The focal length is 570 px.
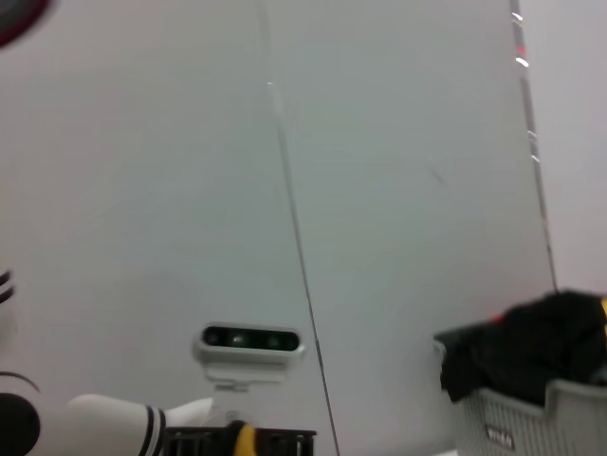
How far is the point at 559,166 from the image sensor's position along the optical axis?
89.9 centimetres

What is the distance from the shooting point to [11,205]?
2.548 ft

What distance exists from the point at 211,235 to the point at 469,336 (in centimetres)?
38.5

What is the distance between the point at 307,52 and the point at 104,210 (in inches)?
14.65

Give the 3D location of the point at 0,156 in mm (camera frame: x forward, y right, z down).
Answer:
(772, -412, -98)

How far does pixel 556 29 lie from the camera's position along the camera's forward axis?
0.828 metres

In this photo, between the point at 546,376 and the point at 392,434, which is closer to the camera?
the point at 546,376

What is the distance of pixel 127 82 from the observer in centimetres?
80.6

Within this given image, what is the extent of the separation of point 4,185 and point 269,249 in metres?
0.369

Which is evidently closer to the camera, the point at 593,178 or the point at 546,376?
the point at 546,376

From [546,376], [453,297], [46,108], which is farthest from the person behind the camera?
[453,297]

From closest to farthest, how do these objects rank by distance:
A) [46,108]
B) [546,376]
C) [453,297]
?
[546,376]
[46,108]
[453,297]

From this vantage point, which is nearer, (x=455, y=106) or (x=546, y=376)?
(x=546, y=376)

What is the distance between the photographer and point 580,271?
0.898 m

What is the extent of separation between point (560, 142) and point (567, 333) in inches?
12.44

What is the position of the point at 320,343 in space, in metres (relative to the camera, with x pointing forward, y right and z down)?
(0.886, 0.016, 0.175)

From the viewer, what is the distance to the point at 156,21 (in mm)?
811

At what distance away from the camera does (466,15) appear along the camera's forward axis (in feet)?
2.943

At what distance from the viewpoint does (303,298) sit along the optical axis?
87.6 centimetres

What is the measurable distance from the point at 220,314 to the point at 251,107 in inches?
12.14

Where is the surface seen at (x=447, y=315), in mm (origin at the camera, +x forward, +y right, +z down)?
(928, 221, 138)

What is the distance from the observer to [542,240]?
95.3 centimetres

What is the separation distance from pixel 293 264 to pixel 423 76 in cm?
35.5
